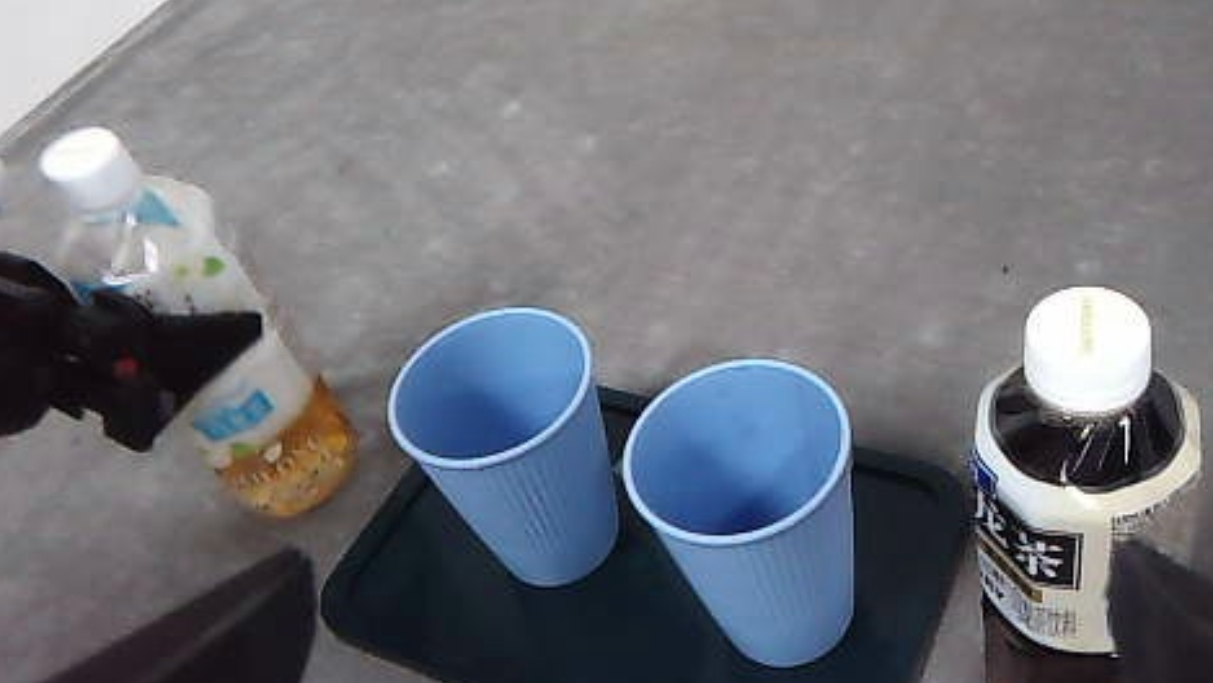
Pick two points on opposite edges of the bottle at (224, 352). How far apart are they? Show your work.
Actual span: about 20.1 cm
Opposite edges: (61, 139), (332, 492)
Span in pixels = sqrt((332 - 61)^2 + (492 - 139)^2) = 445 px
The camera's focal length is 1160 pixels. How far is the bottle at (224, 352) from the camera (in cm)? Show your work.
Distance from the camera = focal length * actual span / span in pixels = 1160 * 20.1 / 445 = 52.4 cm
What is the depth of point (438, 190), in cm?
74.0
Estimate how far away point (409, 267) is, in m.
0.69
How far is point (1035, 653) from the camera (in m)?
0.36
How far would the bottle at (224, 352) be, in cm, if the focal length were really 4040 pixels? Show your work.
Distance from the camera = focal length * actual span / span in pixels = 4040 * 20.1 / 445 = 182.5 cm
